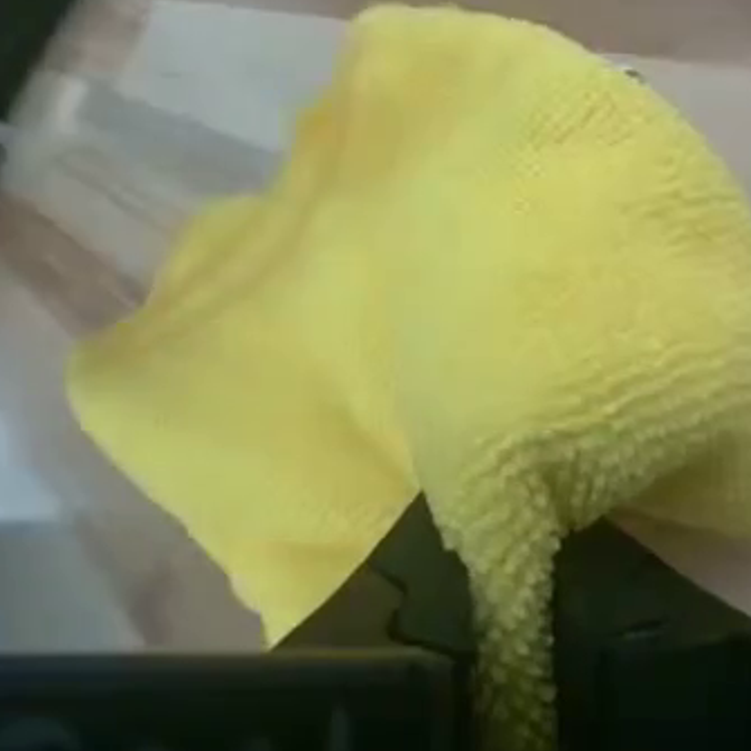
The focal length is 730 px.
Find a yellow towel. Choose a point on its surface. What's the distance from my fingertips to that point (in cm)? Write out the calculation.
Where the fingertips would meet: pixel (479, 494), depth ≈ 10.9 cm
Yellow towel: pixel (480, 321), depth ≈ 9.2 cm
Ahead = object depth - fingertip depth = 9.2 - 10.9 = -1.7 cm
Right of the fingertips ≈ -0.1 cm
Down from the fingertips ≈ -2.5 cm
Total distance = √(ahead² + right² + down²) = √((-1.7)² + (-0.1)² + (-2.5)²) = 3.0 cm
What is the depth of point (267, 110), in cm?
22.3
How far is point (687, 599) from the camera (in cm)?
6.6
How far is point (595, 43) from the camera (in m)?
0.152
